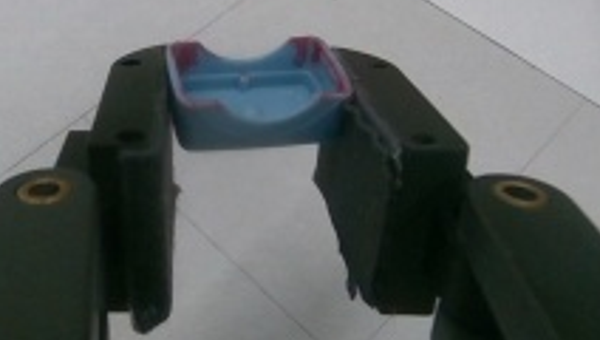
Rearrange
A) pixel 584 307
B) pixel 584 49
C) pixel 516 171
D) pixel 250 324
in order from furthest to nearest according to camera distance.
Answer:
pixel 584 49 > pixel 516 171 > pixel 250 324 > pixel 584 307

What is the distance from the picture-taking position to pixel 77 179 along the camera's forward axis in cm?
6.9

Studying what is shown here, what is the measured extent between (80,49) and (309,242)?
8.8 centimetres

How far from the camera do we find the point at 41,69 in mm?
167

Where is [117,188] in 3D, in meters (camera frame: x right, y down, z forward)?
(-0.022, 0.002, 0.071)

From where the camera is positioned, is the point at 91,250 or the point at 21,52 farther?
the point at 21,52

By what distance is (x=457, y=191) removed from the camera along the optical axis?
75mm

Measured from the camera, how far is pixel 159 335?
5.21 inches

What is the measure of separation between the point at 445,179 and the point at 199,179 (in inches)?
3.51

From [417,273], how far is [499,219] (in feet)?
0.052

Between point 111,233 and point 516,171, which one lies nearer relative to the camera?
point 111,233

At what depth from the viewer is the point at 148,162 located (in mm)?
69

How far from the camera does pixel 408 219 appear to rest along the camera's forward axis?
0.076 metres

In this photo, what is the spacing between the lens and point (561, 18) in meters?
0.190

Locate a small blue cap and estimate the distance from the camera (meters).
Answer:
(258,92), 0.084 meters

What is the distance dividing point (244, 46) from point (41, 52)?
0.060 metres

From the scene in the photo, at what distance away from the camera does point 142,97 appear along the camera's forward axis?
78 millimetres

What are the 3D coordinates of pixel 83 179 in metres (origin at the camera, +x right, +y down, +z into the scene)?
(-0.025, 0.001, 0.069)
